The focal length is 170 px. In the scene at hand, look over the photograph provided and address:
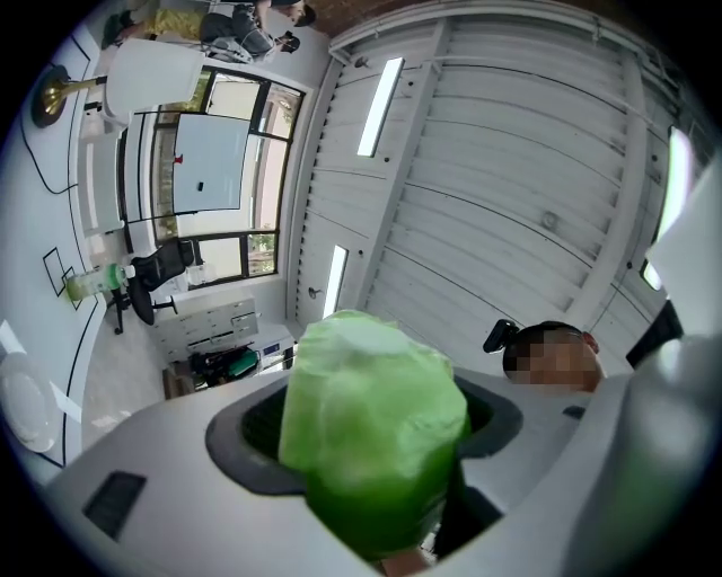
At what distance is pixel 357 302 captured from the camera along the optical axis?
7.091ft

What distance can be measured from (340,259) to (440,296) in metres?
1.159

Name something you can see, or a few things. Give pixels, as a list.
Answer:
- cabbage (372, 444)

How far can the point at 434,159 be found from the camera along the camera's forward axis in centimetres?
132.0

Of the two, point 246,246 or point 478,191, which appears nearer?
point 478,191

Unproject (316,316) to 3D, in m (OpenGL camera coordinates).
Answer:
(-0.945, -0.573, -3.343)

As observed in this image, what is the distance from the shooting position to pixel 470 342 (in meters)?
1.478

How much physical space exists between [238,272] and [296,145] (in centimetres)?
249.7

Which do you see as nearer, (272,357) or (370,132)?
(370,132)

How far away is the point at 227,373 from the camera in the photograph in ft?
9.184

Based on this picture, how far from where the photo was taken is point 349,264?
7.772 ft

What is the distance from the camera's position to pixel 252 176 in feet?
7.337

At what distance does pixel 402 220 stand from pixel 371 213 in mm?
422

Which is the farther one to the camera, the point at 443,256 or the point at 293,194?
the point at 293,194

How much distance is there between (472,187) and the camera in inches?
46.87

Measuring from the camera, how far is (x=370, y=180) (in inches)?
72.58

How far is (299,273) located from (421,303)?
2627 mm

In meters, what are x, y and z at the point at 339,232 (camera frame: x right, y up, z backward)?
(-0.352, 0.797, -2.383)
